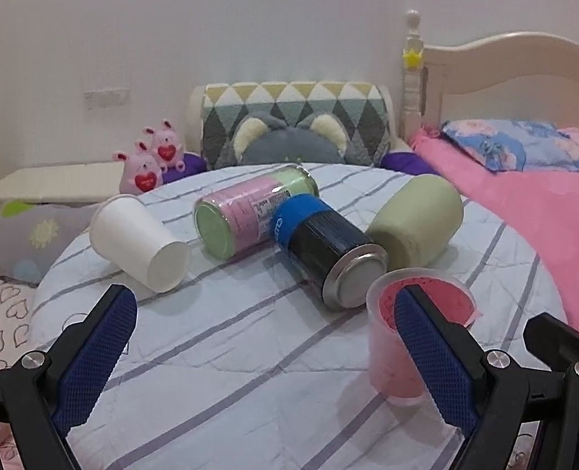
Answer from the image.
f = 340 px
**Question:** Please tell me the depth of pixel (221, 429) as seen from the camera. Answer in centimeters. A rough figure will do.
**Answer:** Pixel (221, 429) sits about 18 cm away.

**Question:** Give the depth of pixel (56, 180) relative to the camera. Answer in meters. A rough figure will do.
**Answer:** The depth is 1.22 m.

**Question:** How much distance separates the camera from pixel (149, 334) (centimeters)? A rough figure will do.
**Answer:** Estimated at 25 cm.

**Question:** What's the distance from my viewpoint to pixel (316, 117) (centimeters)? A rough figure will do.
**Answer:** Maybe 106 cm.

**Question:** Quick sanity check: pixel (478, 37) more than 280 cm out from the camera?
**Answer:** No.

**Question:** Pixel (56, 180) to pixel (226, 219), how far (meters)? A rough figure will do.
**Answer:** 1.33 m or so.

